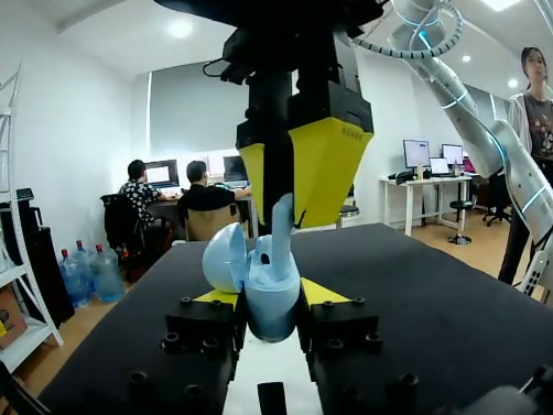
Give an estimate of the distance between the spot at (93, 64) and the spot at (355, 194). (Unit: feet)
11.7
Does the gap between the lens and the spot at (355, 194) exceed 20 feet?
no
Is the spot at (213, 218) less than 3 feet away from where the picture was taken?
no
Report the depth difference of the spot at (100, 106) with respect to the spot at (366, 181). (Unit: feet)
-3.0
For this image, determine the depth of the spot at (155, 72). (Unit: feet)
8.2
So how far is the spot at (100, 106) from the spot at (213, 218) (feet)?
6.4
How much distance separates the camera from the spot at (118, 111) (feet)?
7.4
